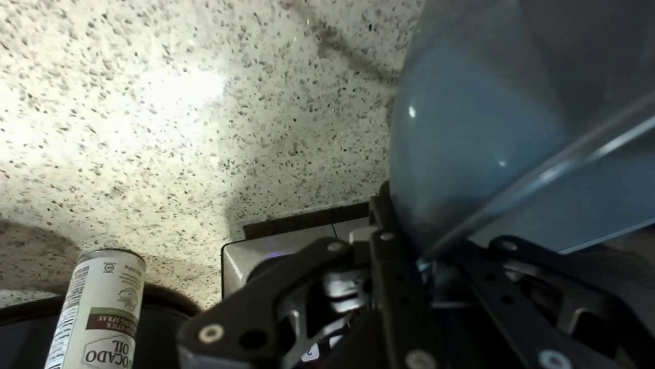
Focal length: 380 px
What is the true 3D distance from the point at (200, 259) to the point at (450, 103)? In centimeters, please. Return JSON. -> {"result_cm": 27.8}
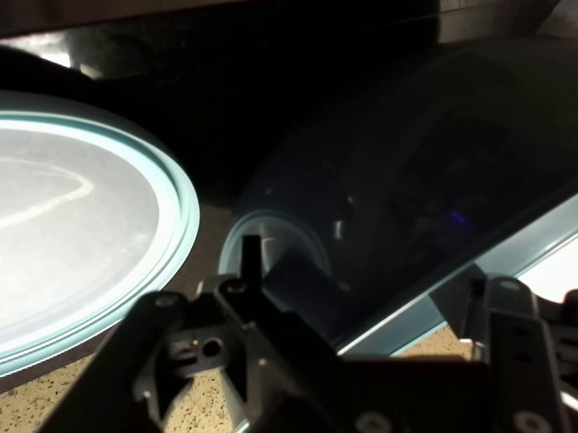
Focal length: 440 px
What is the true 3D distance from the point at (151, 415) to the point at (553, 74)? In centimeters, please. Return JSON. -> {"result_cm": 16.7}
